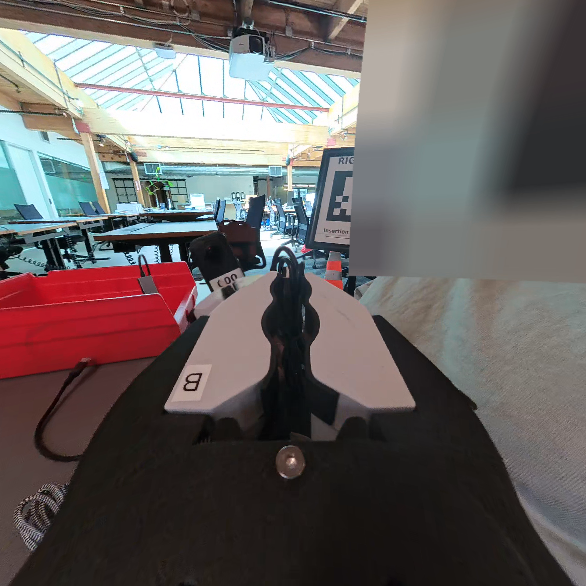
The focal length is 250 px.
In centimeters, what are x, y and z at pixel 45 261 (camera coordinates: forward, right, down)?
(355.4, -358.5, -45.7)

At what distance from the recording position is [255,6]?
10.083 feet

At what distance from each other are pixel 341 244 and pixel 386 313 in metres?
0.472

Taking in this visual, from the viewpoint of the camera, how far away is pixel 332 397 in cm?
7.1

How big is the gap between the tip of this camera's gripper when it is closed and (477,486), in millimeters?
121

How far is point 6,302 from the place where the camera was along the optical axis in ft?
1.336

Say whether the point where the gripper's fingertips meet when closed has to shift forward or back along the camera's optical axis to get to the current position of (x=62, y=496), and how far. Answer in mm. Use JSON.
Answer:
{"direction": "forward", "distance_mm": 28}

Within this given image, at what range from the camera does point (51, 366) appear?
1.099 feet

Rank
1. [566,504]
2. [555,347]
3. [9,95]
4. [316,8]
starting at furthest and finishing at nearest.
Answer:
[9,95], [316,8], [555,347], [566,504]

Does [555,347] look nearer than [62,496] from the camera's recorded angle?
Yes

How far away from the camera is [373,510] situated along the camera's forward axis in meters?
0.043

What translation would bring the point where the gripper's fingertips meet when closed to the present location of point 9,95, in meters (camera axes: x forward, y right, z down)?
(4.602, -5.482, -3.825)

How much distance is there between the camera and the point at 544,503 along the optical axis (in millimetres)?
122

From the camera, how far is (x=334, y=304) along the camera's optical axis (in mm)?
109

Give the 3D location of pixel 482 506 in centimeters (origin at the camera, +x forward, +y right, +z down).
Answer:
(4.5, 3.5, 3.9)

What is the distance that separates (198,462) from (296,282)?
9.3 centimetres

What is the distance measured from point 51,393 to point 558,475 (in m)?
0.463

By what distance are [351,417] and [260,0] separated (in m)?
4.751

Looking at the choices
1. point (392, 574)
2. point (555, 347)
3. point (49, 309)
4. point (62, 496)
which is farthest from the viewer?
point (49, 309)

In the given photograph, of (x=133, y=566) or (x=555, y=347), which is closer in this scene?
(x=133, y=566)

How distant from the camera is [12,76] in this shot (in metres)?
4.328

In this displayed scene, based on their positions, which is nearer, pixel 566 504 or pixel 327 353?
pixel 327 353

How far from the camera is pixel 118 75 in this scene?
4681mm

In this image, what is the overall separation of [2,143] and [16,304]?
7082 millimetres

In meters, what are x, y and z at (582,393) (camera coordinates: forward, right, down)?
(0.121, 0.142, 0.049)

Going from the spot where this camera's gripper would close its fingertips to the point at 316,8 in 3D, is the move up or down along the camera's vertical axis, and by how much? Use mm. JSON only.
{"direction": "up", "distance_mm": 3442}
